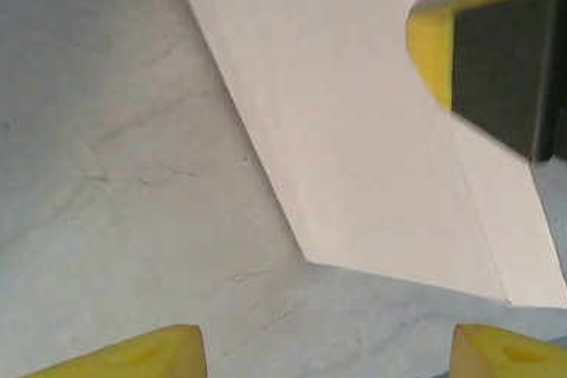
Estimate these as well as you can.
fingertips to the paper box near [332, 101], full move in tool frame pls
0.4 centimetres right, 3.7 centimetres down and 19.0 centimetres forward

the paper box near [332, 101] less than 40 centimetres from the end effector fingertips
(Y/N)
Y

